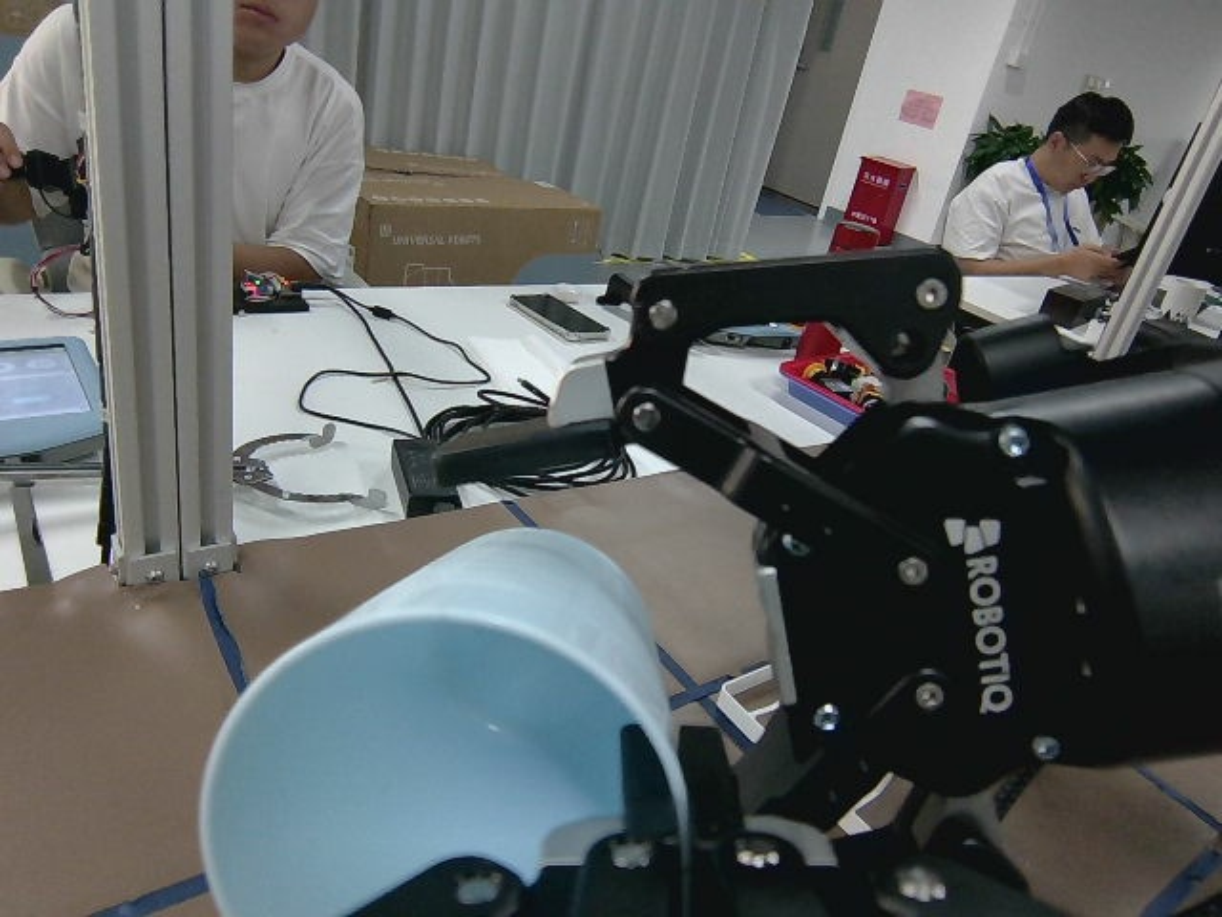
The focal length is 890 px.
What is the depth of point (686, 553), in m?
0.70
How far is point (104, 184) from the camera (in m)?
0.41
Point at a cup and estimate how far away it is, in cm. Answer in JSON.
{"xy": [440, 726], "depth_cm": 20.2}
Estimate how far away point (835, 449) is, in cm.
17.4
